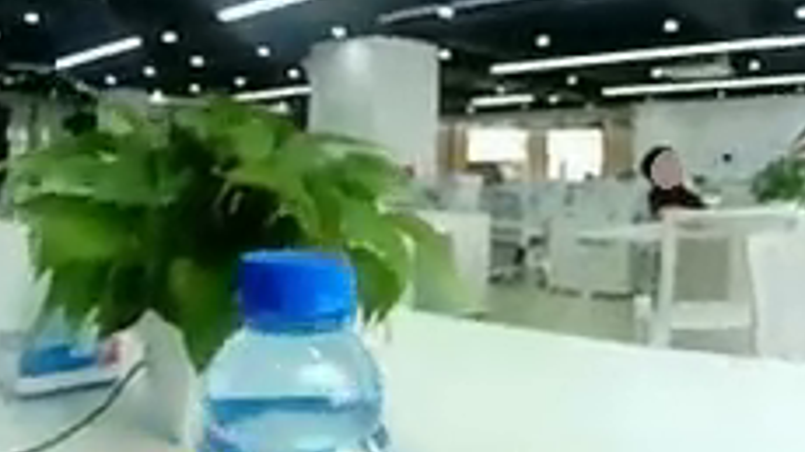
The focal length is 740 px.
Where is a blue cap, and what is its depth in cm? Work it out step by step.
Pixel: (288, 289)
Endpoints: (239, 289), (355, 289)
Apparent size = 355 - 239 = 116 px
True size ~ 3.8 cm
Distance from the camera = focal length * true size / apparent size = 740 * 3.8 / 116 = 24.2 cm
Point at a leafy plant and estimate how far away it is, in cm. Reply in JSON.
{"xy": [148, 204], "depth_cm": 51.6}
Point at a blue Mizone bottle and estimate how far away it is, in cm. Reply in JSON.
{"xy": [295, 387], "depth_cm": 22.4}
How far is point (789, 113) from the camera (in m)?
4.88
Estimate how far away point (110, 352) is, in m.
0.77
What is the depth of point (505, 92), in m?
5.16
